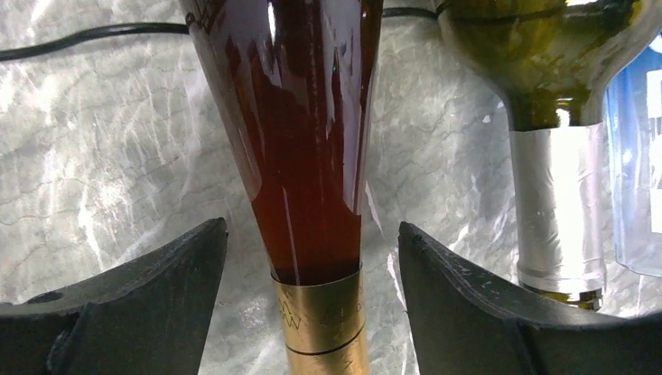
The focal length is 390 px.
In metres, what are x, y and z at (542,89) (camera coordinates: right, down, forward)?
(0.069, -0.032, 0.126)

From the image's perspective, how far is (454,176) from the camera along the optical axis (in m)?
0.187

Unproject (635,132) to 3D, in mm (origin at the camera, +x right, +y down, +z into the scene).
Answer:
(127, -23, 162)

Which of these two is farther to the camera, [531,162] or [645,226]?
[645,226]

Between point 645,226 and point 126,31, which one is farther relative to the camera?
point 645,226

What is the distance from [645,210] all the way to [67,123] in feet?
0.761

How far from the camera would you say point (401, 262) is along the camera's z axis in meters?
0.142

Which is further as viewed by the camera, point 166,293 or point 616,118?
point 616,118

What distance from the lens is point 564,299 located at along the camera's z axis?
5.38 inches

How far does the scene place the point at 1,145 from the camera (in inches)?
5.20

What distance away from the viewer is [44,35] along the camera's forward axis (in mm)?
132

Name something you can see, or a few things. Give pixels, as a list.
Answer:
- amber glass wine bottle (293, 100)

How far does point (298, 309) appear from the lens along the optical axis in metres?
0.120

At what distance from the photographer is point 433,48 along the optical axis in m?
0.176

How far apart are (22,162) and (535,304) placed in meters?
0.162

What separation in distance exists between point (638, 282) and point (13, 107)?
326 millimetres

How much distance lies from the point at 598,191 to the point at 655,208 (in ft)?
0.170

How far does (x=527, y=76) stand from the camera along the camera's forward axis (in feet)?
0.412
